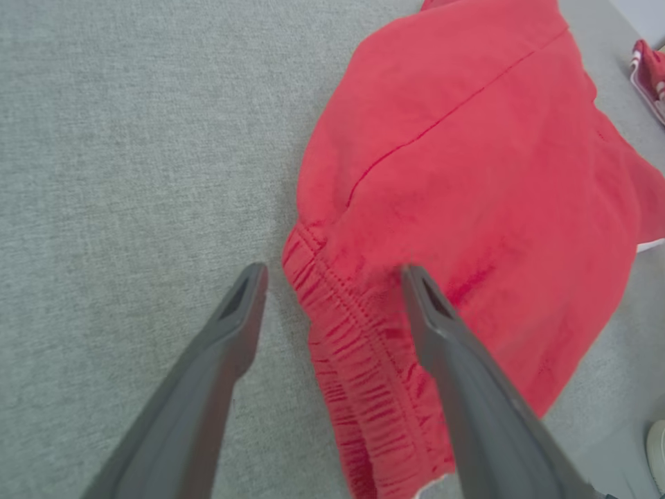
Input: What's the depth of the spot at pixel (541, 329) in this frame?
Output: approximately 148 millimetres
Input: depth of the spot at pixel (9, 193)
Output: approximately 119 millimetres
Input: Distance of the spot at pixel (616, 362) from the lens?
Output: approximately 207 millimetres
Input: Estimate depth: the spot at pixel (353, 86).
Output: approximately 134 millimetres
